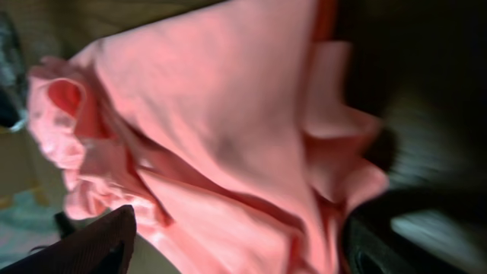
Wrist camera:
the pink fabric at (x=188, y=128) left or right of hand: left
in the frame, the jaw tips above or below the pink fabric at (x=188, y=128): below
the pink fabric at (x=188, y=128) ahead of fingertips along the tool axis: 52 mm
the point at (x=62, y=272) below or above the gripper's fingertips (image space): below
